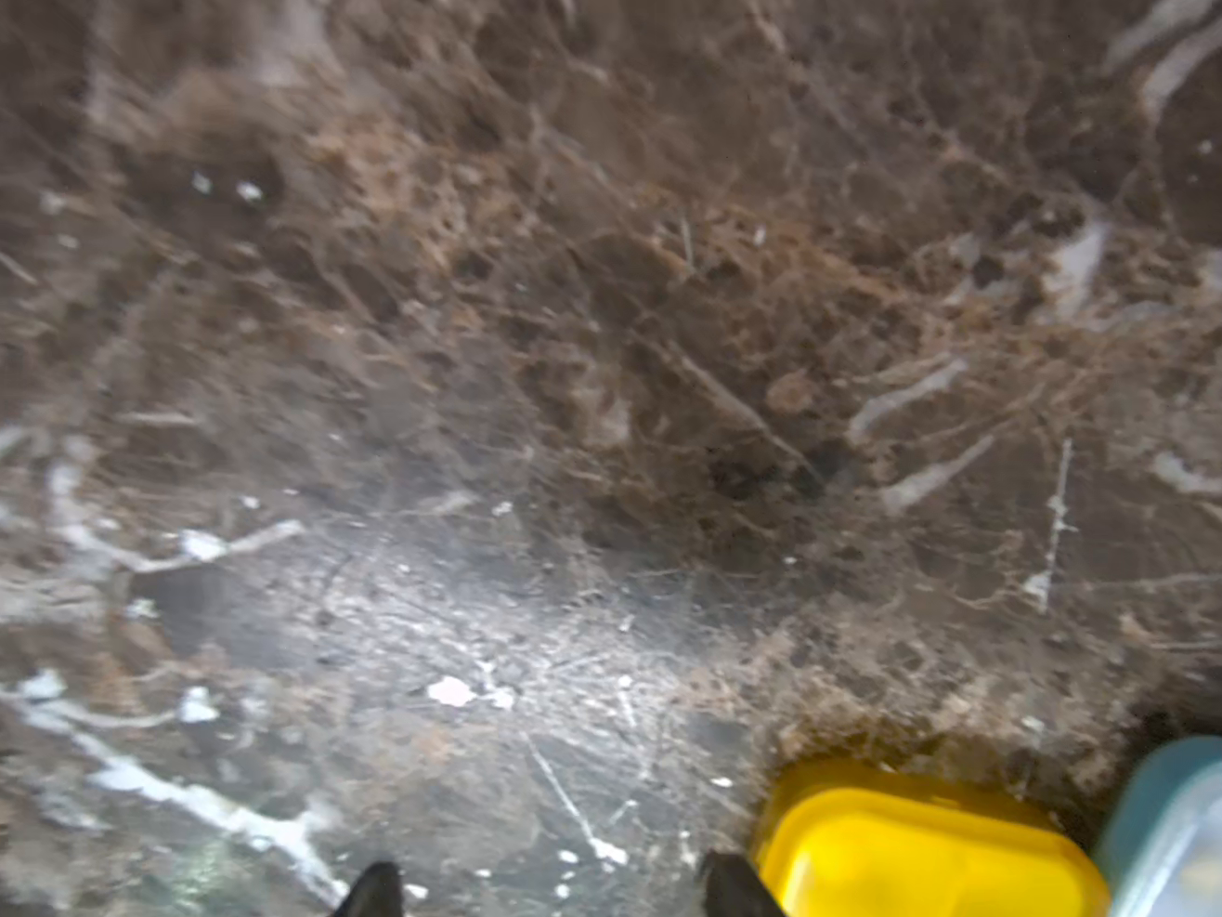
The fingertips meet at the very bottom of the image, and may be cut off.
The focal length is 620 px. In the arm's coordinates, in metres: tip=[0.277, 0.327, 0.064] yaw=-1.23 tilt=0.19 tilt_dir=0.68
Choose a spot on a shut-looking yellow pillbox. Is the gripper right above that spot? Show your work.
Shut-looking yellow pillbox: at (920, 910)
Spot straight below the gripper: (574, 701)
Gap right in the image ≈ 0.075 m
Gap up in the image ≈ -0.032 m
Image right, in the arm's axes = (cos(yaw), sin(yaw)) = (cos(-1.23), sin(-1.23)) = (0.334, -0.942)
Image up, in the arm's axes = (-sin(yaw), cos(yaw)) = (0.942, 0.334)
Move = gap right · image right + gap up · image up = 0.075 · (0.334, -0.942) + (-0.032) · (0.942, 0.334) = (-0.005, -0.081) m
New position = tip + move = (0.277, 0.327) + (-0.005, -0.081) = (0.272, 0.246) m
Distance to move = √((-0.005)² + (-0.081)²) = 0.081 m
Lined up (within 0.02 m)? 0.081 ≥ 0.02, so no
